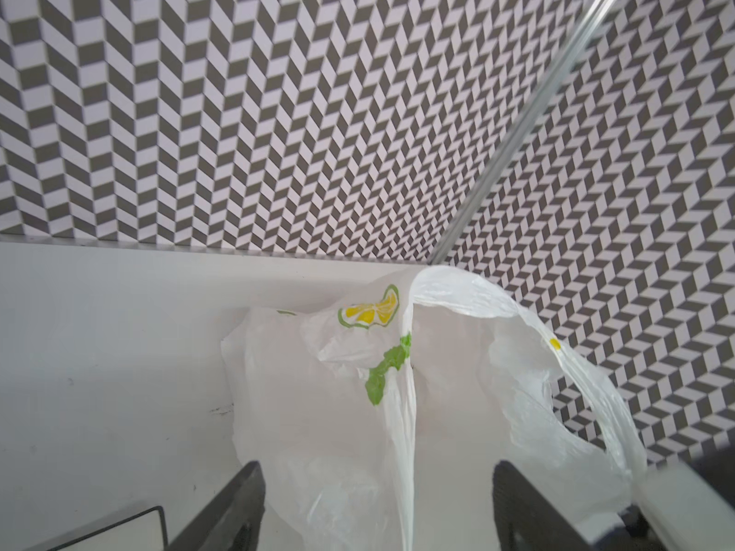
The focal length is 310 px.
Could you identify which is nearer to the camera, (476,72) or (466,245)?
(476,72)

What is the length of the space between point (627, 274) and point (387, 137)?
50.8 cm

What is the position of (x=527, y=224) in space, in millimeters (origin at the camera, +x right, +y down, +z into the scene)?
(373, -109, 725)

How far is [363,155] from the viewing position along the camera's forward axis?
0.594m

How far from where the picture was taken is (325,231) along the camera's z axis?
66.7cm

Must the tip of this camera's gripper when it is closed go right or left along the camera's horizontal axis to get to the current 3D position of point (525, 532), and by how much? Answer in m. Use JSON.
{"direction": "right", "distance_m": 0.036}

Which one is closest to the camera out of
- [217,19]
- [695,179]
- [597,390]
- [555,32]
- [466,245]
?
[597,390]

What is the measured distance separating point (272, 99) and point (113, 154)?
8.71 inches

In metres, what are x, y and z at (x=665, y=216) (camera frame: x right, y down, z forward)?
(0.517, -0.097, 0.541)

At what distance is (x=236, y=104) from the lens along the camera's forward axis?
0.446 meters

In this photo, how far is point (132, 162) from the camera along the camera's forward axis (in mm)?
428

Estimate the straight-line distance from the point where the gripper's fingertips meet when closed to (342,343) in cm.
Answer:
15.1

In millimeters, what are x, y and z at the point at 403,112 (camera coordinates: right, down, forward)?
(67, -273, 576)

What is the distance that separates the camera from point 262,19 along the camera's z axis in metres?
0.403

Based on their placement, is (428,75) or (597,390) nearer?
(597,390)

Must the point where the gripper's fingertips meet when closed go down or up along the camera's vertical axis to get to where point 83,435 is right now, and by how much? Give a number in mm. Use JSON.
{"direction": "down", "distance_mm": 90}

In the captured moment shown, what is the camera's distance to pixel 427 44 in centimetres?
51.9

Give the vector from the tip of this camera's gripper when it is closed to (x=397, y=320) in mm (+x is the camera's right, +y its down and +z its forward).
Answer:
(23, -26, 134)

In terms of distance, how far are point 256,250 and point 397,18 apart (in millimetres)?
427

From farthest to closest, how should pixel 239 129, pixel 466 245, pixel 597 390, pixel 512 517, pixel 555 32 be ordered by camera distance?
1. pixel 466 245
2. pixel 555 32
3. pixel 239 129
4. pixel 597 390
5. pixel 512 517

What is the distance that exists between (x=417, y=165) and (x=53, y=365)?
641 millimetres

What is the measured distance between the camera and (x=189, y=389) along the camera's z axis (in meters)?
0.365

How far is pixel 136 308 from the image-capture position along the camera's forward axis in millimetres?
406

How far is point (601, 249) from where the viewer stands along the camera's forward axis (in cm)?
61.3

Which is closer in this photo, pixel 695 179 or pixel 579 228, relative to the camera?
pixel 695 179

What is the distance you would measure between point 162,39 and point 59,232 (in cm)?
28.6

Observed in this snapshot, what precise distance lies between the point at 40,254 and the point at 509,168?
0.866 meters
